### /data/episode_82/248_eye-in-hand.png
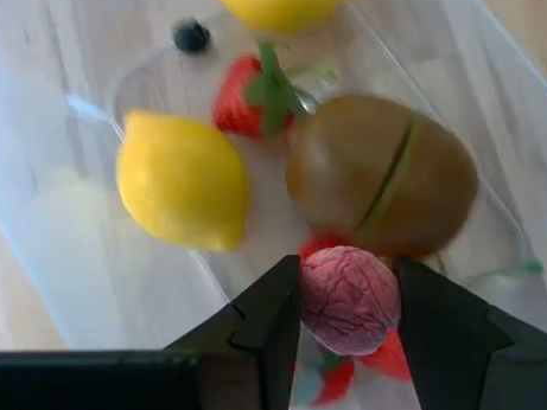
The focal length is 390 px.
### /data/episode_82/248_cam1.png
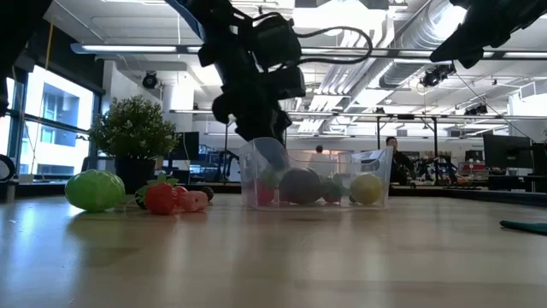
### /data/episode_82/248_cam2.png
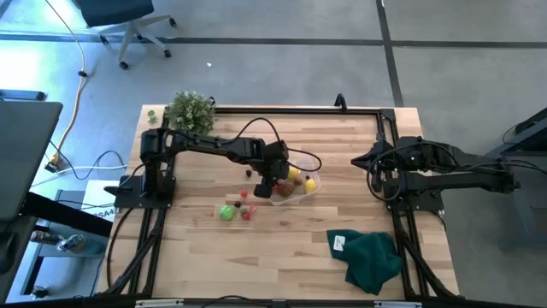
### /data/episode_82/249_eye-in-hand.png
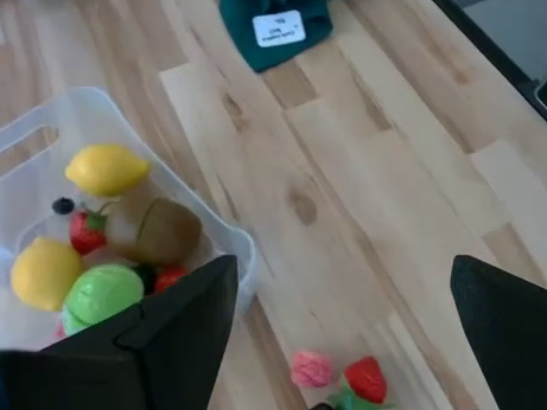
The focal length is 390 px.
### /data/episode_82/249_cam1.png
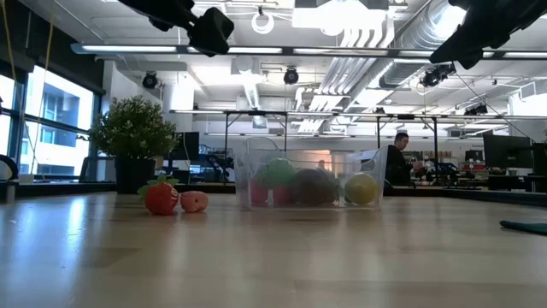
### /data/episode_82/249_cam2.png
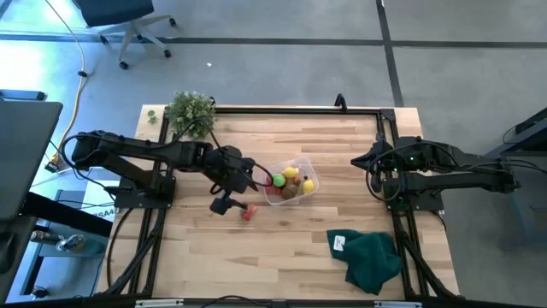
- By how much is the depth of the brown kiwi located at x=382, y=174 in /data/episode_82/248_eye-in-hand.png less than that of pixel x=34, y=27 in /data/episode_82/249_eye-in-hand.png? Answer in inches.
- 12.3 inches
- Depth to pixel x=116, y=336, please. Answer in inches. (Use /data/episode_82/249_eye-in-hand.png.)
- 2.5 inches
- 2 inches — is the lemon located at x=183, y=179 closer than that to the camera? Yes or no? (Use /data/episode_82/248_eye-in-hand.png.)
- no
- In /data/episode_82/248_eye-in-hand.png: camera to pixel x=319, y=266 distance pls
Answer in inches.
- 3.8 inches
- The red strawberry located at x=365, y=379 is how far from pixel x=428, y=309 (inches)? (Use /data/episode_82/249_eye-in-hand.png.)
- 3.1 inches
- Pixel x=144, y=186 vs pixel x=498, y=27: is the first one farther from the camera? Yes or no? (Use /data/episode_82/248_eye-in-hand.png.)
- no
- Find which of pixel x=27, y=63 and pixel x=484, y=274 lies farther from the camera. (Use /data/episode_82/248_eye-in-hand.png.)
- pixel x=27, y=63
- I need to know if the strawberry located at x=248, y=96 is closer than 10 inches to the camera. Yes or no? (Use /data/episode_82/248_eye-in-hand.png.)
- yes
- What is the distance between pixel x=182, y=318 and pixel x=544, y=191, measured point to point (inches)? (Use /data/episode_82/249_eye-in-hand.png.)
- 13.6 inches
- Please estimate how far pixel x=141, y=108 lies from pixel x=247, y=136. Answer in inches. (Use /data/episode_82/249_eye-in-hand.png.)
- 4.2 inches
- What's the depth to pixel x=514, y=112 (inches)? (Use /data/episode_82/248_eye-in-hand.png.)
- 6.0 inches
